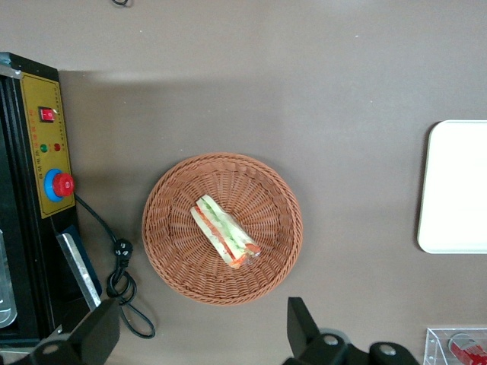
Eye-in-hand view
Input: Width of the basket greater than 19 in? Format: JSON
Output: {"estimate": false}
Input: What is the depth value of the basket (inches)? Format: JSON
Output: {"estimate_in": 22.3}
